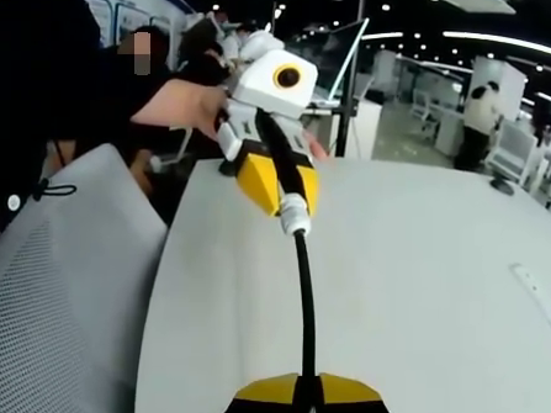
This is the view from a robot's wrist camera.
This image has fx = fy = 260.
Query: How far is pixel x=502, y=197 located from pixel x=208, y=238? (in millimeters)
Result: 840 millimeters
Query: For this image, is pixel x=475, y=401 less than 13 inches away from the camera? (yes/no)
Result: yes
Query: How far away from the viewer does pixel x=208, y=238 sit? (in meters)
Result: 0.374 meters
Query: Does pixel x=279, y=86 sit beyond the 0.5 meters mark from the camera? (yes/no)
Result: no
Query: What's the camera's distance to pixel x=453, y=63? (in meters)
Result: 3.862 meters
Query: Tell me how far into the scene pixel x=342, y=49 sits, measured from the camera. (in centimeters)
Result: 60.5 centimeters
